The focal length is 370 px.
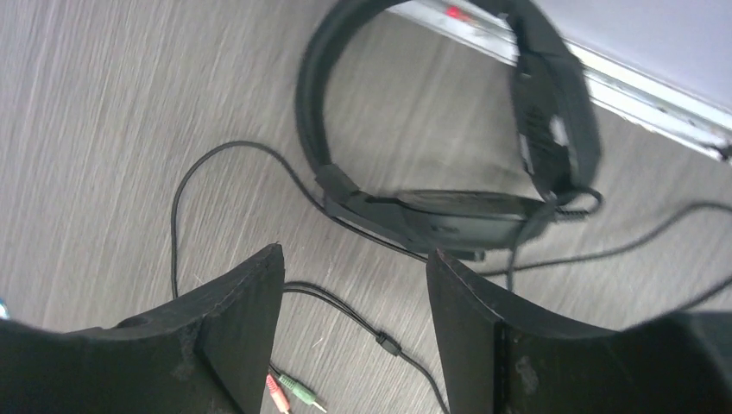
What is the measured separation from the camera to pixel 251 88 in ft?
0.864

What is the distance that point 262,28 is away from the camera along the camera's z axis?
256mm

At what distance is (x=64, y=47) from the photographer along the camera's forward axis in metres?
0.266

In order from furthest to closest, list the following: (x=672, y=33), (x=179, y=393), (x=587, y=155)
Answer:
(x=672, y=33), (x=587, y=155), (x=179, y=393)

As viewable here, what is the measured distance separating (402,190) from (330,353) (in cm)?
14.1

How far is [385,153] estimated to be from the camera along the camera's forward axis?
10.43 inches

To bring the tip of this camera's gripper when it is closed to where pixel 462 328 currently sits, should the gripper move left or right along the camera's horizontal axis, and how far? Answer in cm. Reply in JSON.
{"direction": "right", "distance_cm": 2.9}

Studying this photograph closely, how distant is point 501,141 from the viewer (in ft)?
0.850

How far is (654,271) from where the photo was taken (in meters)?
0.270

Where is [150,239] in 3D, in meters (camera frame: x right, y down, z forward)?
(-0.163, 0.021, 0.286)

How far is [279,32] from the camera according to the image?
0.256 meters

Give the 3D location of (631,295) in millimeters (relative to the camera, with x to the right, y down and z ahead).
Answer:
(200, 62, 274)

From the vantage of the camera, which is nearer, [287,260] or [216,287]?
[216,287]

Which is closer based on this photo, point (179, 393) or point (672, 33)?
point (179, 393)

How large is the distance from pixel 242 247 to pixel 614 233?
0.274m

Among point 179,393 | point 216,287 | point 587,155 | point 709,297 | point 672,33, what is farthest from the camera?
point 709,297

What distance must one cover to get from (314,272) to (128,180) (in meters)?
0.157

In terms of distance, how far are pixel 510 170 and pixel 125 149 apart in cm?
28.2

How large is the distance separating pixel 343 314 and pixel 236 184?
0.418 ft

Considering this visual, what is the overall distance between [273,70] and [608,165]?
0.803ft

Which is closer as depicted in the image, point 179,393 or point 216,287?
point 179,393

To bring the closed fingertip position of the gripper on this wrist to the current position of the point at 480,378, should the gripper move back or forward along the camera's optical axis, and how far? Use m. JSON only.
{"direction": "back", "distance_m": 0.066}

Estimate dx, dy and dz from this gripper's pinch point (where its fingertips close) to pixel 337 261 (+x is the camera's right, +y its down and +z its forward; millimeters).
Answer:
(-15, 20, 132)

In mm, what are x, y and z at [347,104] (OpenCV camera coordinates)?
(-10, -75, 261)

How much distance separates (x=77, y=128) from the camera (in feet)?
0.903

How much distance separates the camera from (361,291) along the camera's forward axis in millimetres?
284

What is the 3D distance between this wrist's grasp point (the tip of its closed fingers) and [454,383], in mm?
61
